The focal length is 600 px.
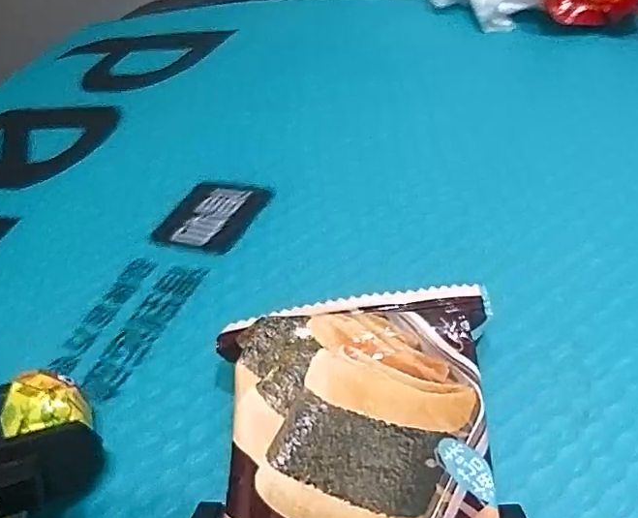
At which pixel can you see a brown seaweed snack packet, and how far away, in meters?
(359, 475), 0.107 meters

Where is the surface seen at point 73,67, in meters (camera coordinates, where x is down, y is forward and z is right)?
(-0.153, 0.417, -0.188)

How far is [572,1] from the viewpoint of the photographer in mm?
283

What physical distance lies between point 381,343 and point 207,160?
0.503 feet

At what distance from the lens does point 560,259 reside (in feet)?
0.557

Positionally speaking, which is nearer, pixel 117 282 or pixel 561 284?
pixel 561 284

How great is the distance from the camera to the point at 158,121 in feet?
0.982

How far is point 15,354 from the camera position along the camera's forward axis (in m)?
0.193

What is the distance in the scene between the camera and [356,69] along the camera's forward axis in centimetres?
29.3

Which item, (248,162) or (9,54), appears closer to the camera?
(248,162)

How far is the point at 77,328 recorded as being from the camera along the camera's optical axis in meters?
0.195

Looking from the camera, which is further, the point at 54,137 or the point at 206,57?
the point at 206,57

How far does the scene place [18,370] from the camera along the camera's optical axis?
187 mm

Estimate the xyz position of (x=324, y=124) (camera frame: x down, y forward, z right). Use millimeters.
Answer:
(-59, 258, 2)

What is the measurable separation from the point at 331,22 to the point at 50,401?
0.287m

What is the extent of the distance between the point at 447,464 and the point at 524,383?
0.147ft

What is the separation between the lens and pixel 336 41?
328 millimetres

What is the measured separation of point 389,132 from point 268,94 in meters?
0.080
